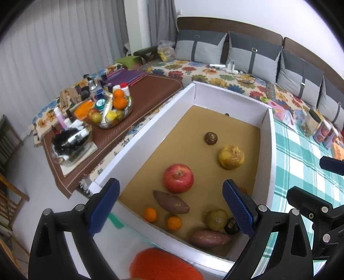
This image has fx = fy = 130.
Prompt: Depth of the flowered couch near <215, 73> from the viewer? Round it.
Response: 39 inches

Prompt: Which sits closer to the camera, the small dark brown fruit near <211, 138> or the dark round fruit near <231, 225>, in this frame?
Response: the dark round fruit

Prompt: Which is farther away in this picture, the greenish-brown fruit near <217, 220> or the white box near <142, 131>?
Response: the white box

Prompt: how far past the sweet potato near <209, 238> is the red apple near <178, 177>, depth-wise
Round it.
Response: 3 inches

Prompt: Need to know if the low brown table near <150, 94> is further from the camera than pixel <263, 212>. Answer yes or no.
Response: yes

Prompt: Along the viewing direction, how far away is pixel <202, 120>? Round it.
Response: 18 inches

Prompt: Which is nearer in depth, pixel <242, 46> or pixel <169, 249>?
Response: pixel <169, 249>

